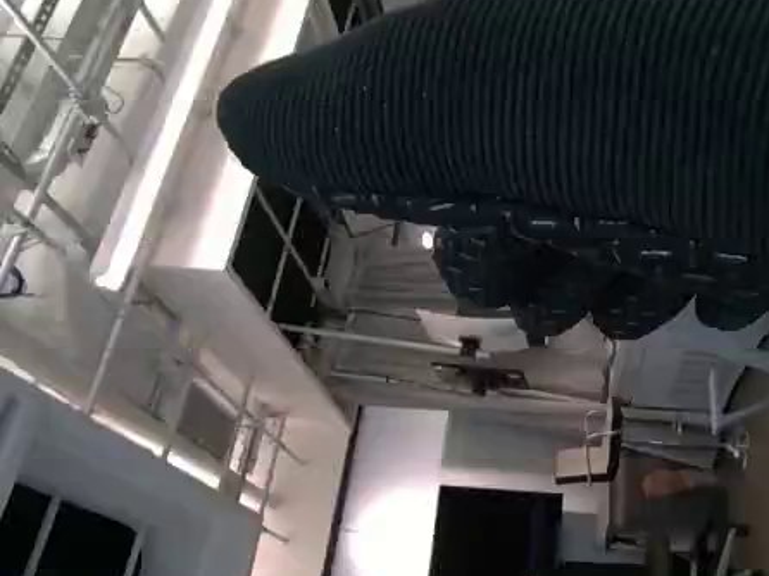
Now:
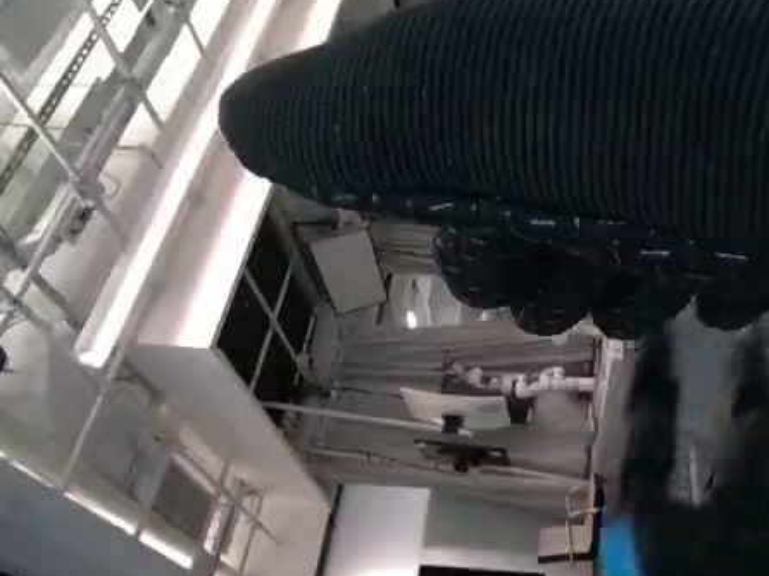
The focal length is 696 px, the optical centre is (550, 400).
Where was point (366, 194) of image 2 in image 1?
on the gripper
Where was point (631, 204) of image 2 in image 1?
on the gripper
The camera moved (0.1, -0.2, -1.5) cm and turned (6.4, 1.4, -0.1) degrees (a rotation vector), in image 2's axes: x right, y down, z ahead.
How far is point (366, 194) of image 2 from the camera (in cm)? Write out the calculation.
Same point in image 1: it moves with the camera, so can't triangulate
Depth ≈ 7.7 cm
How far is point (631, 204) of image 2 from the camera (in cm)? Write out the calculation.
Same point in image 1: it moves with the camera, so can't triangulate
Depth ≈ 6.9 cm
